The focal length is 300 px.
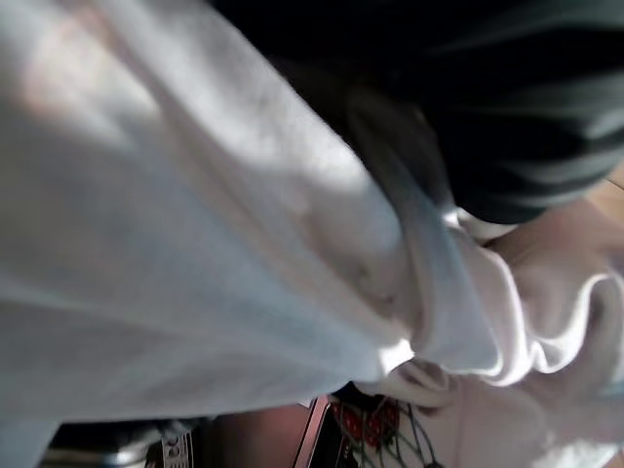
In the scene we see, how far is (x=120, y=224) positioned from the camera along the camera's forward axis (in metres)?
0.070

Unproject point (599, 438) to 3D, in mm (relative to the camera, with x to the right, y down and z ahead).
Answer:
(110, 73, 118)

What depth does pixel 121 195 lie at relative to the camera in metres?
0.068

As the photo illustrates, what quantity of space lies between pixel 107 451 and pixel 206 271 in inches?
4.46

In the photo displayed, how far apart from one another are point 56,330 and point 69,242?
0.088 ft

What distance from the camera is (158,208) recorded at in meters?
0.069

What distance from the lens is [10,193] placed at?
0.207ft

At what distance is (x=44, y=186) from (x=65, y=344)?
41 mm

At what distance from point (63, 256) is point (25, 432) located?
0.193ft

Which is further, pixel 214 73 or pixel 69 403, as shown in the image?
pixel 69 403

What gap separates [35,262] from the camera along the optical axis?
6.9 cm

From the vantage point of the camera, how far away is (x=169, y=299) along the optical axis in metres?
0.075

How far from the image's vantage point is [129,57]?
59mm

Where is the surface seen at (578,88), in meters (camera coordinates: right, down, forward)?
(0.048, -0.030, 0.056)

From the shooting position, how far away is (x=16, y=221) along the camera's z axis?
2.57 inches

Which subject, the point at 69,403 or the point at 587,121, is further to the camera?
the point at 69,403

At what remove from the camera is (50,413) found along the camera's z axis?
83 millimetres

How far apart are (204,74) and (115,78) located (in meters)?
0.017

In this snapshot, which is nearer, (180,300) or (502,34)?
(502,34)

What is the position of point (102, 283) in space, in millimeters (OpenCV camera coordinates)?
(-52, 8, 73)
